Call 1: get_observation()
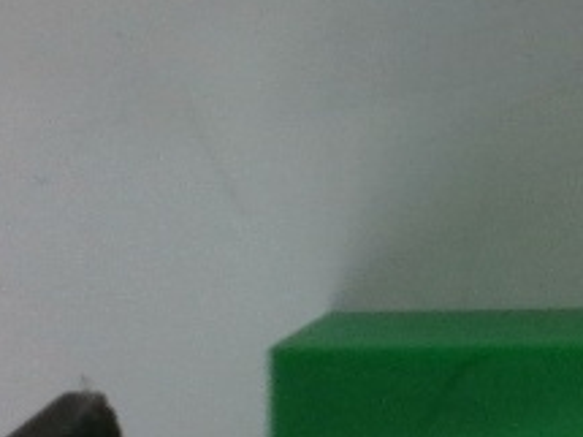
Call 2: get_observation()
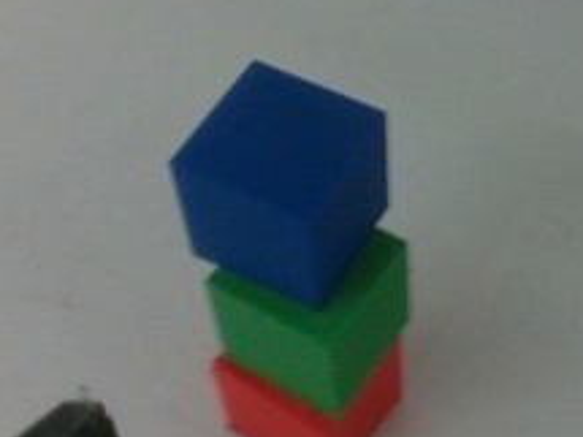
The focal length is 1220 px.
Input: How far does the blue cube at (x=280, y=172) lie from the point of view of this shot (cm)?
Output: 37.1 centimetres
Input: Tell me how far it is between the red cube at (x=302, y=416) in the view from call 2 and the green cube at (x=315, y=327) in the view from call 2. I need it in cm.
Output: 5.2 centimetres
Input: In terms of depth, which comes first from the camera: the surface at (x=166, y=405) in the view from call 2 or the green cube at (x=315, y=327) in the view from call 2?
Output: the green cube at (x=315, y=327) in the view from call 2
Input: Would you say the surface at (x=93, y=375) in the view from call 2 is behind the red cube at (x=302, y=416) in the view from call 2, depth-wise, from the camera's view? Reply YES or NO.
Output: YES
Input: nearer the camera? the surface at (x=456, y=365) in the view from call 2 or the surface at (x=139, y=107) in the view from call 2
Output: the surface at (x=456, y=365) in the view from call 2
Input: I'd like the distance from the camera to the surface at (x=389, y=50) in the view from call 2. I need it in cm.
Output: 61.2 centimetres
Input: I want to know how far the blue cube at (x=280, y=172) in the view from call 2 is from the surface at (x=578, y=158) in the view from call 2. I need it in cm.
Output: 23.7 centimetres
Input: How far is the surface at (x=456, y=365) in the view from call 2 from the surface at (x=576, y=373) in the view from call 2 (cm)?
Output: 4.9 centimetres
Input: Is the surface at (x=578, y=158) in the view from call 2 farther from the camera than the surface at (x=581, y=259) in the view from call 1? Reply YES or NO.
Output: YES
